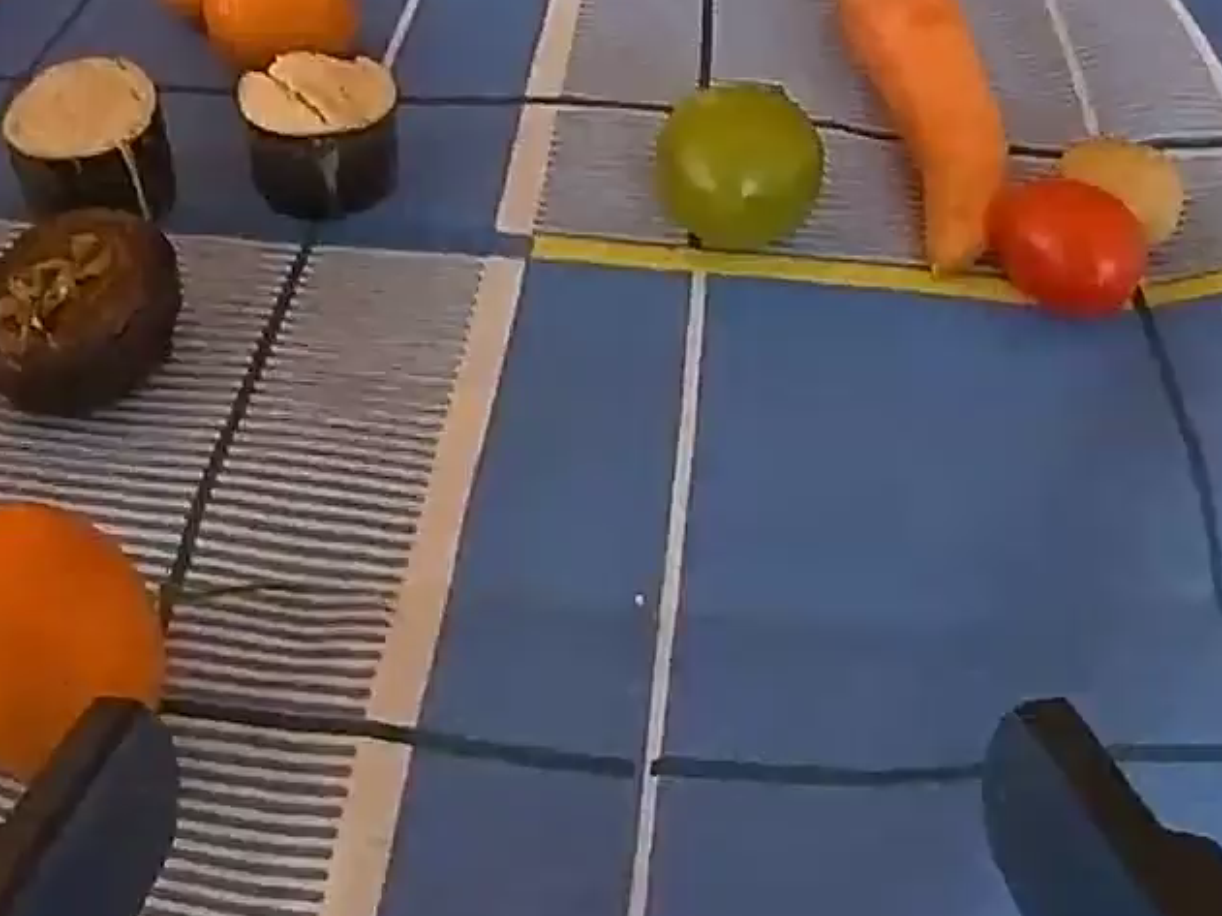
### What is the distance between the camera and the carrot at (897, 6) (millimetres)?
~260mm

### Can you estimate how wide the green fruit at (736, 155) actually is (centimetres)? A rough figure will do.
~3cm

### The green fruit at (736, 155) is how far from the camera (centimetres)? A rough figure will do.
~22cm

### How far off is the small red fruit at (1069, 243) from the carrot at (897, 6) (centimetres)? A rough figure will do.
~8cm

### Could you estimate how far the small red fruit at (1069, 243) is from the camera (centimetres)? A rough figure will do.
~22cm

